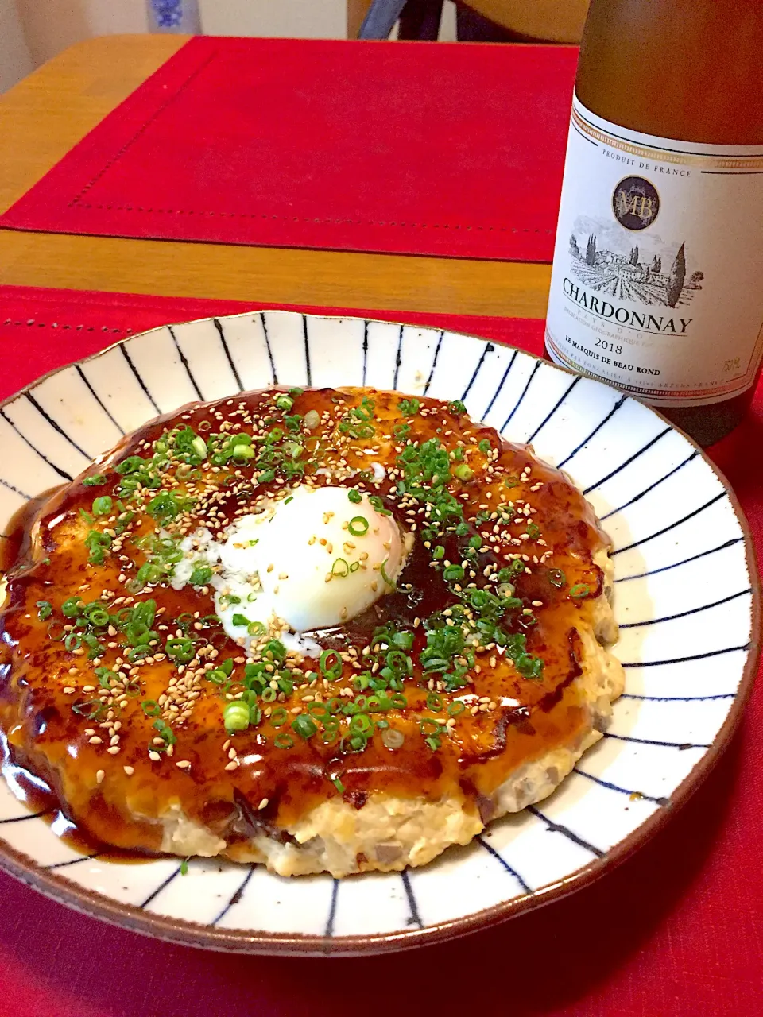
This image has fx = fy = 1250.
true distance the point at (644, 370) to the poached egg @ (298, 565): 5.2 inches.
the point at (755, 810) → the point at (430, 694) length: 3.6 inches.
the point at (430, 694) depth: 13.0 inches.
